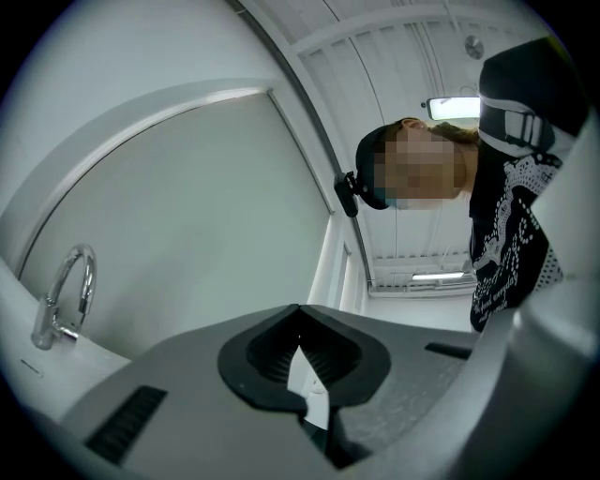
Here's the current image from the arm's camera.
(1) Of the two, point <407, 295> and point <287, 298>, which one is farther back?
Solution: Point <407, 295>.
(2) Of the two, point <307, 112> and point <208, 320>, which one is farther back?
Solution: Point <307, 112>.
(3) Of the two, point <293, 367> and point <195, 123>, which one is farther back?
Solution: Point <293, 367>.
(4) What's the depth of point <415, 256> in this frame (centimetres)?
Solution: Roughly 235.6 cm.
(5) how far is it point <307, 112> to point <293, 367>
Answer in centimetres.
Solution: Roughly 223.0 cm.
(6) distance point <287, 298> and point <415, 256>
Answer in centimetres.
Solution: Roughly 277.7 cm.
